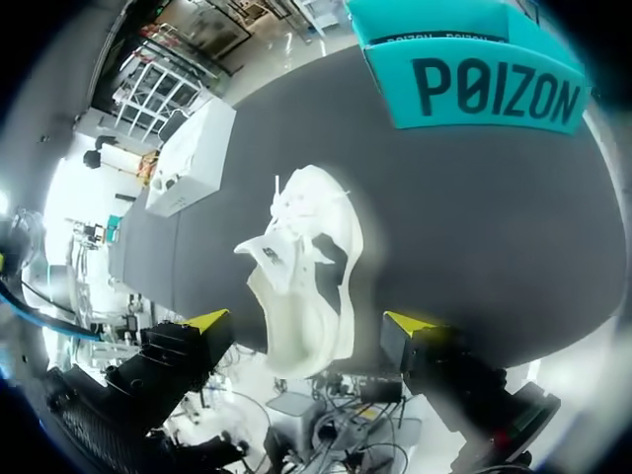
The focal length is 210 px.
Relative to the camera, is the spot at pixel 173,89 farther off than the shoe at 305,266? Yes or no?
yes
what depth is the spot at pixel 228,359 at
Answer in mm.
1447 mm
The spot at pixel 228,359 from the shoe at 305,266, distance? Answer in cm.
171.1 cm
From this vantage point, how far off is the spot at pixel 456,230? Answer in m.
0.217 m
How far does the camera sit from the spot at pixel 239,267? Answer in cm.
40.1 cm
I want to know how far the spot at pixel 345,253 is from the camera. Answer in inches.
10.3 in
